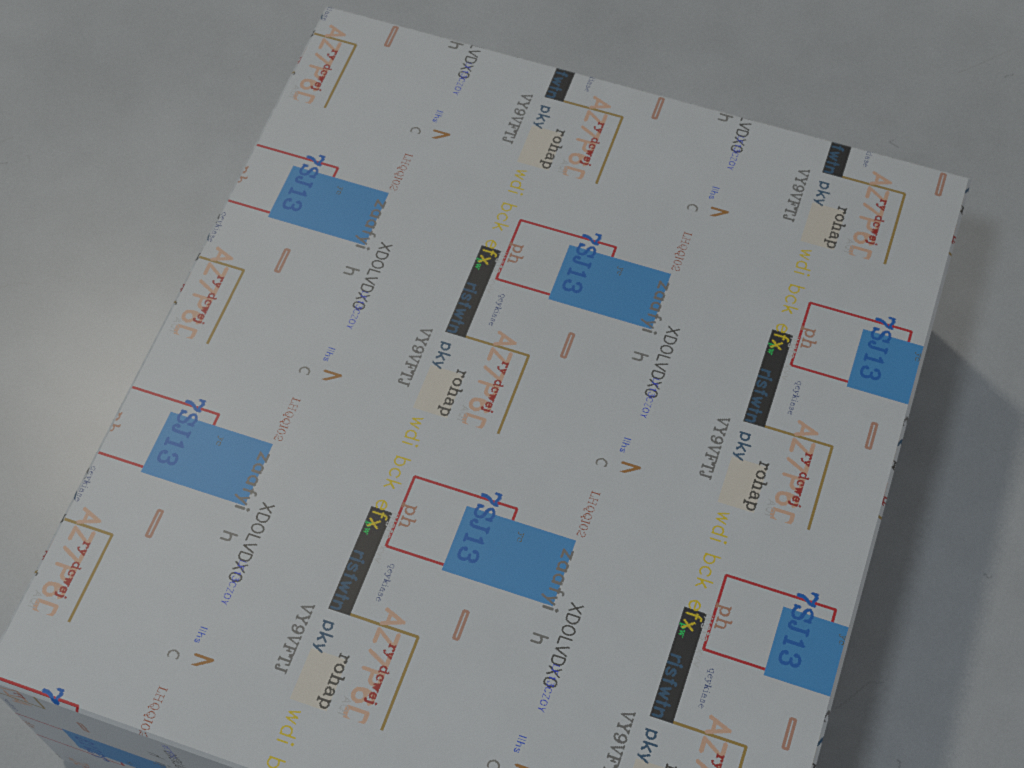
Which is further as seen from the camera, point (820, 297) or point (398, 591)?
point (820, 297)

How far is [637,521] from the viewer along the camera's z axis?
334 mm

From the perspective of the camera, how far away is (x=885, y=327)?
0.354m

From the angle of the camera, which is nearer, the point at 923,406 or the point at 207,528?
the point at 207,528

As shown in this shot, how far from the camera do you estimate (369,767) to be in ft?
1.021

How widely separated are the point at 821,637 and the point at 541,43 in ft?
0.714

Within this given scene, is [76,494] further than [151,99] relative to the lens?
No

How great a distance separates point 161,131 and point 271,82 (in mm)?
34

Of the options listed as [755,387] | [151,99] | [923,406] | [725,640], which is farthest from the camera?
[151,99]

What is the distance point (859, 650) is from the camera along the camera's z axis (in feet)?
1.267

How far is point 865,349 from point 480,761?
0.121 meters

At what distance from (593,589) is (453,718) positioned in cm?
3.8

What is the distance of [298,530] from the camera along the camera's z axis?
334 mm

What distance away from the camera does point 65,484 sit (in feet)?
1.343

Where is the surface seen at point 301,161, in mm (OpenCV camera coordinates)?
(-49, -51, 377)

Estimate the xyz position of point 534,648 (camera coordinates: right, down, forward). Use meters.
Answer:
(0.004, 0.052, 0.322)

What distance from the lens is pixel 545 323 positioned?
0.356 meters

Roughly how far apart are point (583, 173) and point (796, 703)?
131 millimetres

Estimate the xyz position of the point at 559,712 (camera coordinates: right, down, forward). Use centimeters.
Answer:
(0.9, 6.4, 31.6)

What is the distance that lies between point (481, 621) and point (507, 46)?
0.207 meters

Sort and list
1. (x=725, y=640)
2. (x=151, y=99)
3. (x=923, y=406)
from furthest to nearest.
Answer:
(x=151, y=99) → (x=923, y=406) → (x=725, y=640)

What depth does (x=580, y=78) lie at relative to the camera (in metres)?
0.387

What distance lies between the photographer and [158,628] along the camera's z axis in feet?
1.066
